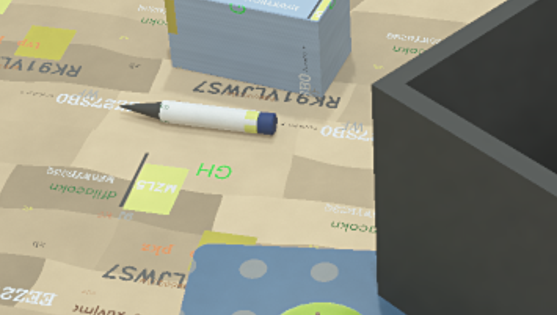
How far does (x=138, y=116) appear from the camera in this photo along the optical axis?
4.137 ft

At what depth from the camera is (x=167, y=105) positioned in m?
1.244

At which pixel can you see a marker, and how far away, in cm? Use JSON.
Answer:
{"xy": [207, 116], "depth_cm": 123.6}

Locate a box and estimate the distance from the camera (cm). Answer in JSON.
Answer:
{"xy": [259, 21], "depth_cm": 124.1}

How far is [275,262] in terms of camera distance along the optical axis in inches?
44.70

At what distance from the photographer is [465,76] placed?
103.6 centimetres

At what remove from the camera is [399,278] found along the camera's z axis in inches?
42.41

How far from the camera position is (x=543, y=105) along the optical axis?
43.89 inches
